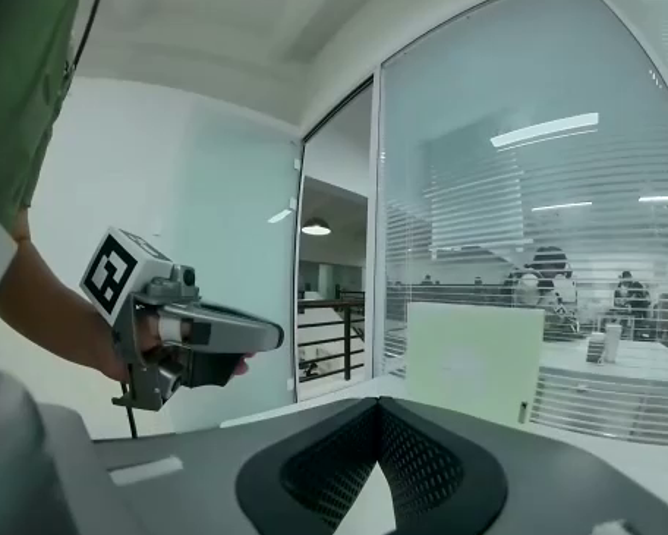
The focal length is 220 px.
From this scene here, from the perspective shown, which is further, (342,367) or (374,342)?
(342,367)

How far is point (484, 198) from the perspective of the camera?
544mm

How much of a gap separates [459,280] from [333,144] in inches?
66.65

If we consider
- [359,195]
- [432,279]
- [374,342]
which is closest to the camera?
[432,279]

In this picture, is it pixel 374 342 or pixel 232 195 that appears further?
pixel 232 195

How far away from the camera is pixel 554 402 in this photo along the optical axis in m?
0.307

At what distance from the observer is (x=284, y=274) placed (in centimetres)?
163.4

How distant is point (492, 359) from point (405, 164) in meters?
0.786

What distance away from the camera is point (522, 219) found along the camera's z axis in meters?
0.447

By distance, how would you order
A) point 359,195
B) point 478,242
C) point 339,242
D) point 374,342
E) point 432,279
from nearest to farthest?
point 478,242
point 432,279
point 374,342
point 359,195
point 339,242

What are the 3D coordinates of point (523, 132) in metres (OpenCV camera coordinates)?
(0.508, -0.407, 0.436)

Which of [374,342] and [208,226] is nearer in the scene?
[374,342]

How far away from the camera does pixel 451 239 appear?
628mm

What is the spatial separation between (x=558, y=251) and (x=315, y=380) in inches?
86.70

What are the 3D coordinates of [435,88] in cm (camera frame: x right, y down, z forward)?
(36.4, -73.2, 70.1)

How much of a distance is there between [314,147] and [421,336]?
1.848m

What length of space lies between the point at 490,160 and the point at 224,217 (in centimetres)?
150.1

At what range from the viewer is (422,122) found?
2.465ft

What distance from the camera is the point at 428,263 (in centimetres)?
69.7

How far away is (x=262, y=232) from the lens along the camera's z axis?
1577 millimetres

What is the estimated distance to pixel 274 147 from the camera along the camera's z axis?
5.349 feet

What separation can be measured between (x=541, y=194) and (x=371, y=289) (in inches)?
26.61

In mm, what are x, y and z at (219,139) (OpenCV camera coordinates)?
(-834, -895, 1440)
